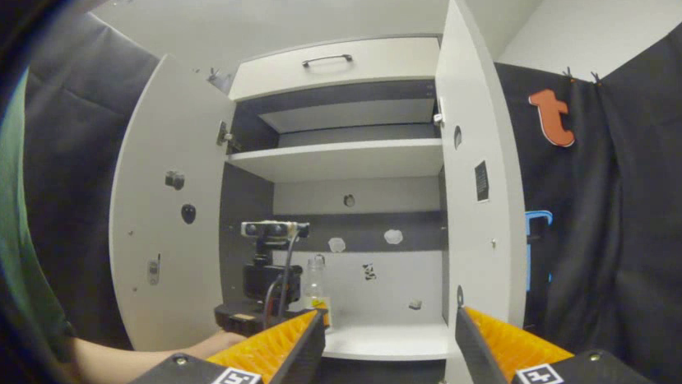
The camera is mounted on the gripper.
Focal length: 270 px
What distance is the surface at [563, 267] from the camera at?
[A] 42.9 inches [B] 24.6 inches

[B] 24.6 inches

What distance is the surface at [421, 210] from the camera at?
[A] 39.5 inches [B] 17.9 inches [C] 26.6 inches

[C] 26.6 inches

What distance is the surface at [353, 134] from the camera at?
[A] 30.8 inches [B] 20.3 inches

[A] 30.8 inches

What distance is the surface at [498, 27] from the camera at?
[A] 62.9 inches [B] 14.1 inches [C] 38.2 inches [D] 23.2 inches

[A] 62.9 inches

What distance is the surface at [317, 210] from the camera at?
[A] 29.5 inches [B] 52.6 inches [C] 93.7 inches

[A] 29.5 inches

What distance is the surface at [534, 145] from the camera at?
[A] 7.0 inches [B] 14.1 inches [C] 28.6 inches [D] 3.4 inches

[C] 28.6 inches

